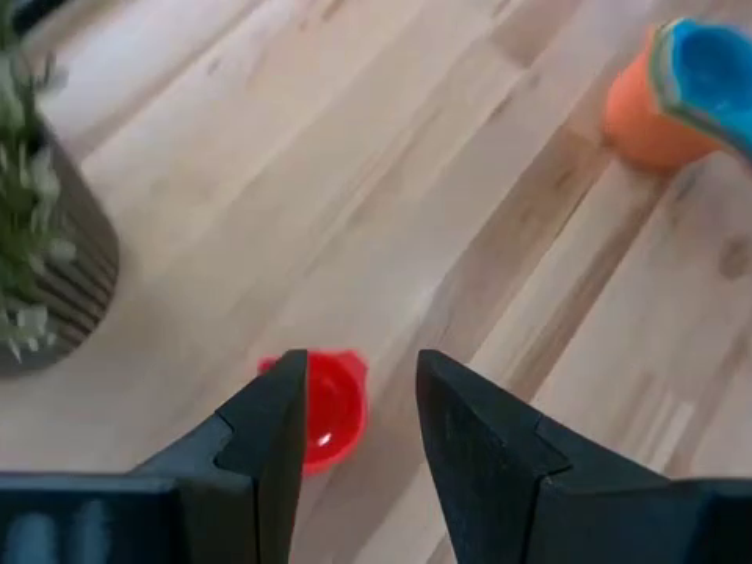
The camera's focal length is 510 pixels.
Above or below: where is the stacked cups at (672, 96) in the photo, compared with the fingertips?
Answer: Above.
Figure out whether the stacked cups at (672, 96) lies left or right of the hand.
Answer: Right.
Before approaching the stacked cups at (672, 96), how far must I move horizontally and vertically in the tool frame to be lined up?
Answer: Right by 0.202 m, up by 0.060 m.
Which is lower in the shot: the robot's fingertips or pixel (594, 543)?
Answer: Pixel (594, 543).
